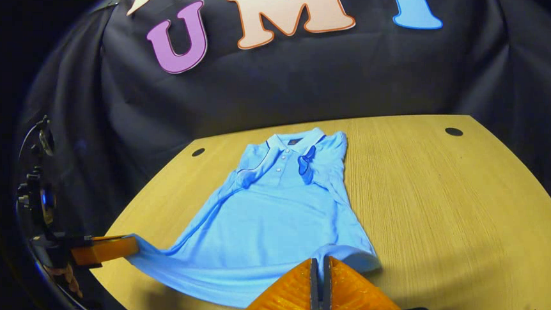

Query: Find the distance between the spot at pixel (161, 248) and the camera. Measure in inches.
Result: approx. 12.8 in
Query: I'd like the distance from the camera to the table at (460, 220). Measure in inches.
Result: approx. 7.5 in
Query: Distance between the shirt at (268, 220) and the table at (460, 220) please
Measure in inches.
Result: approx. 12.2 in
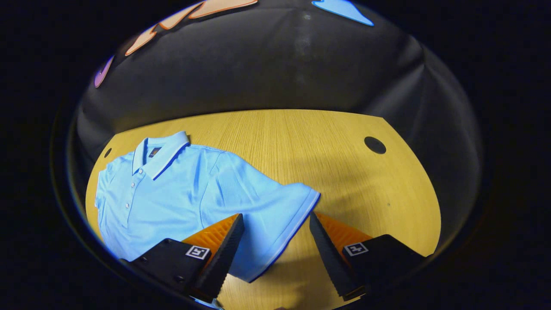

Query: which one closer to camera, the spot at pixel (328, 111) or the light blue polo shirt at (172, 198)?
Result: the light blue polo shirt at (172, 198)
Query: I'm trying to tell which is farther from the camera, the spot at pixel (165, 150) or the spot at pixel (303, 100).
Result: the spot at pixel (303, 100)
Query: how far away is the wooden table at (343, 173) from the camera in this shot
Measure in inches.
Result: approx. 7.1 in
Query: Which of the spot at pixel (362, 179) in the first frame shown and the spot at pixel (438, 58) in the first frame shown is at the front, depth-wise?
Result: the spot at pixel (362, 179) in the first frame shown
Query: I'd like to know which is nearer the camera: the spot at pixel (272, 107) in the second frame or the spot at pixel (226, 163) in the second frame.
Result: the spot at pixel (226, 163) in the second frame
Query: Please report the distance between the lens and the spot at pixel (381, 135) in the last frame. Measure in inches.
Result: approx. 9.8 in
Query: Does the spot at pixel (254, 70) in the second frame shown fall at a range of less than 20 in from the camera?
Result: yes
